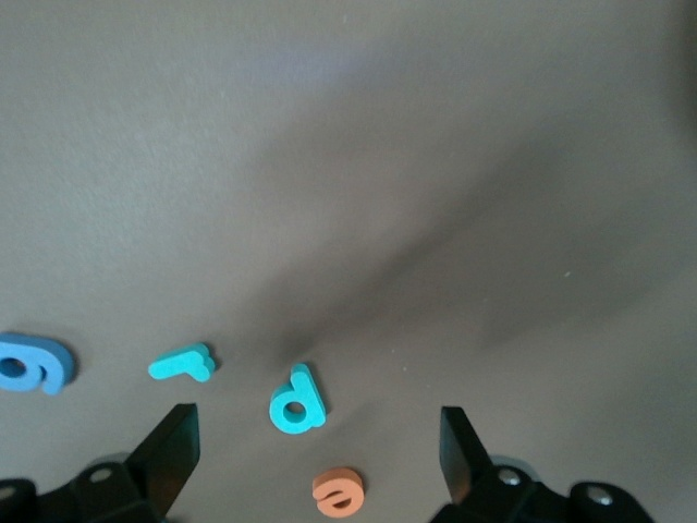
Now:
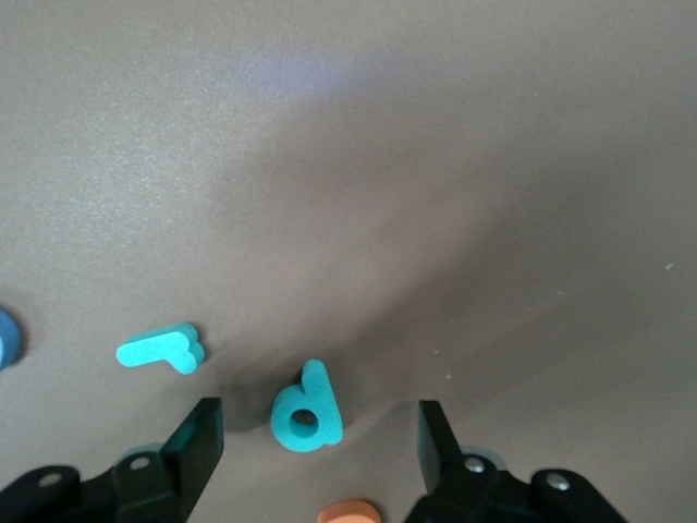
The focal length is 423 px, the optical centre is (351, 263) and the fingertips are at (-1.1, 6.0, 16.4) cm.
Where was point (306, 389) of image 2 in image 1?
[294, 386]
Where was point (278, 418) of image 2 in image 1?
[274, 409]
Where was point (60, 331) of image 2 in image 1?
[104, 355]
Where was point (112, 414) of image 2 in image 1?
[148, 415]
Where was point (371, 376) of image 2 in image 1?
[346, 373]
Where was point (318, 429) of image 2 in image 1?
[306, 416]
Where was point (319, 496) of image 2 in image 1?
[310, 466]
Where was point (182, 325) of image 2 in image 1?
[197, 345]
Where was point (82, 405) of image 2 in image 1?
[124, 410]
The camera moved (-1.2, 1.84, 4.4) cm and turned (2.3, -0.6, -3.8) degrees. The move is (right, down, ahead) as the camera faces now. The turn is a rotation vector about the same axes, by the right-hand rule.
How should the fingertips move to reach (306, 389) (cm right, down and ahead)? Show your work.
Same point in image 1: (294, 386)
Lens distortion: small
With the camera's turn undone = (294, 386) rotated by (-2.3, 0.6, 3.8) degrees = (289, 400)
Parallax in x = 289 - 306 = -17 px
Pixels from centre = 289 - 351 = -62 px
Depth = (focal length * move right - pixels from centre * move ahead) / parallax = (423 * (-1.2) - (-62) * 4.4) / (-17) = (-507.6 - (-272.8)) / (-17) = -234.8 / (-17) = 13.8 cm
Right of the camera = (x - centre x) * depth / focal length = (306 - 351) * 13.8 / 423 = -1.5 cm
Down from the camera = (y - centre y) * depth / focal length = (389 - 263) * 13.8 / 423 = 4.1 cm
From the fingertips = (right, down, depth) - fingertips = (-1.5, 4.1, 13.8) - (-1.1, 6.0, 16.4) = (-0.4, -1.9, -2.6) cm
If I closed now, would that point be between the fingertips? no
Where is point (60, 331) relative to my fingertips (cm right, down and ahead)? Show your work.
Same point in image 1: (104, 355)
Lens distortion: small
With the camera's turn undone = (104, 355) rotated by (-2.3, 0.6, 3.8) degrees = (102, 356)
Parallax in x = 102 - 60 = 42 px
Pixels from centre = 102 - 351 = -249 px
Depth = (focal length * move right - pixels from centre * move ahead) / parallax = (423 * (-1.2) - (-249) * 4.4) / 42 = (-507.6 - (-1095.6)) / 42 = 588 / 42 = 14.0 cm
Right of the camera = (x - centre x) * depth / focal length = (60 - 351) * 14.0 / 423 = -9.6 cm
Down from the camera = (y - centre y) * depth / focal length = (331 - 263) * 14.0 / 423 = 2.3 cm
From the fingertips = (right, down, depth) - fingertips = (-9.6, 2.3, 14.0) - (-1.1, 6.0, 16.4) = (-8.5, -3.7, -2.4) cm
If I closed now, would that point be between the fingertips? no
